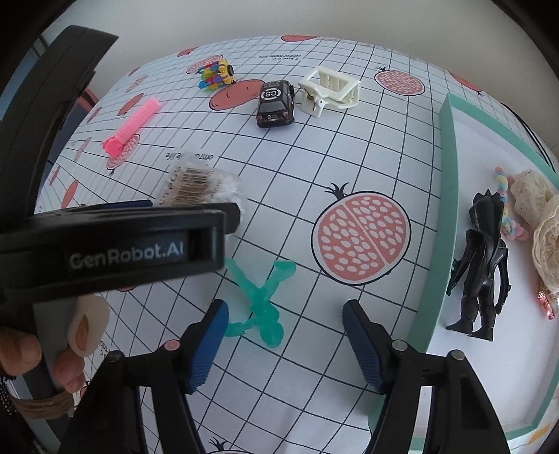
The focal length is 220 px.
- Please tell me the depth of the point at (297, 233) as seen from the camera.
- 139 mm
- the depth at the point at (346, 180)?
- 144 mm
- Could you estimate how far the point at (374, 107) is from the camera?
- 160 mm
